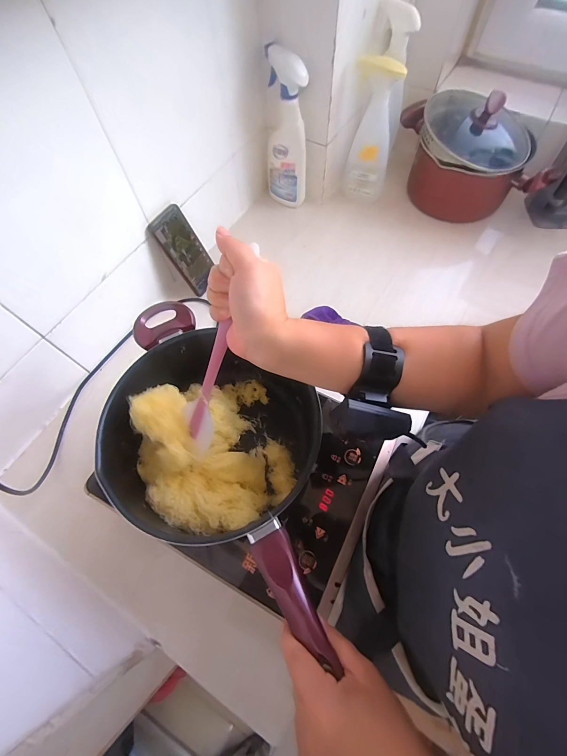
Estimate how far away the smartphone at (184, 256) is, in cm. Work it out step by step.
Opposite edges: (152, 219), (206, 291)
Actual size across the line of sight ≈ 17.4 cm
Size in the image = √((206 - 152)² + (291 - 219)²) = 90 px
Focal length ≈ 320 px
Depth = focal length × actual size / size in the image = 320 × 17.4 / 90 = 61.9 cm
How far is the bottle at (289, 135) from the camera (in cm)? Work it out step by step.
Opposite edges: (285, 48), (288, 207)
Actual size across the line of sight ≈ 33.7 cm
Size in the image = √((288 - 285)² + (207 - 48)²) = 159 px
Depth = focal length × actual size / size in the image = 320 × 33.7 / 159 = 67.8 cm
